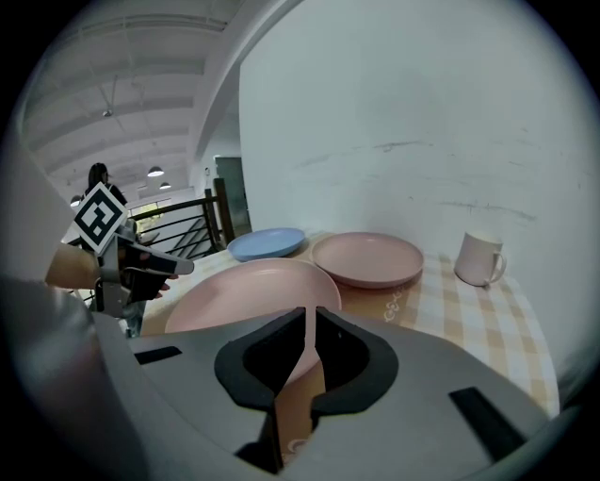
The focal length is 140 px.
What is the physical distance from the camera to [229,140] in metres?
3.442

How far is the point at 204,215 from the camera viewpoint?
188.0 centimetres

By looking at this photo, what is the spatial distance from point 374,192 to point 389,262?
0.216 m

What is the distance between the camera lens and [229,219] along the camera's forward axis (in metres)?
2.023

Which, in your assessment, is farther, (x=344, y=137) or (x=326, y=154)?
(x=326, y=154)

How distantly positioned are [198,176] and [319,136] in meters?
4.516

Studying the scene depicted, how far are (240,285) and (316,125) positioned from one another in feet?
1.894

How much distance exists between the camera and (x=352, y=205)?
449mm

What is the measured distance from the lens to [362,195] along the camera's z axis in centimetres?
41.5

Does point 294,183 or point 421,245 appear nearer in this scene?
point 421,245

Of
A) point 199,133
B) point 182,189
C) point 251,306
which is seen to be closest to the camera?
point 251,306

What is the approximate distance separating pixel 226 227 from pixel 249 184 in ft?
4.351

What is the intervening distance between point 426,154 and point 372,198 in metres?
0.195

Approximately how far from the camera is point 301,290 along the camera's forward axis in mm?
219

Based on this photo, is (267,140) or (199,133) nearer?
(267,140)

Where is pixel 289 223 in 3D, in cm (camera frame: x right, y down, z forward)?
(-5.3, -9.0, 72.9)

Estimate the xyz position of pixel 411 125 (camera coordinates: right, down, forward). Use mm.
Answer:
(284, -298, 245)

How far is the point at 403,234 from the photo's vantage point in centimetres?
34.9

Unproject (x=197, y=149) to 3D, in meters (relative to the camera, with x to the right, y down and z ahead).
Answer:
(-2.193, -1.908, 2.351)

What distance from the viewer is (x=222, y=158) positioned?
12.120 ft

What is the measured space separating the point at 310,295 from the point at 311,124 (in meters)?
0.594

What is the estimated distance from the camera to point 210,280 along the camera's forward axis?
0.773 ft

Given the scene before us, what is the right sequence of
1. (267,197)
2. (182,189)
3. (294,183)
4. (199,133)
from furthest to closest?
(182,189), (199,133), (267,197), (294,183)
